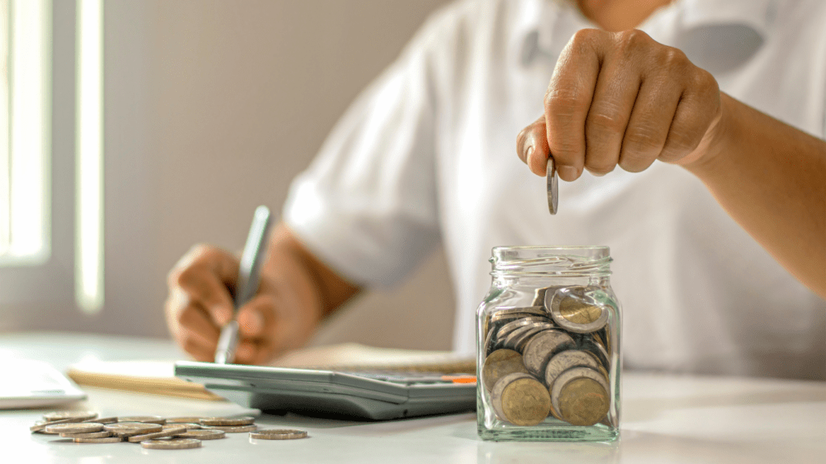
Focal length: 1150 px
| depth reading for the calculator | 21.5 in |
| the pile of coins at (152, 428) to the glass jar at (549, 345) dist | 7.4 in |
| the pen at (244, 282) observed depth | 34.1 in |
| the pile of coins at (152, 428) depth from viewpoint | 21.0 in |
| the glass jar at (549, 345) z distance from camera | 20.0 in |
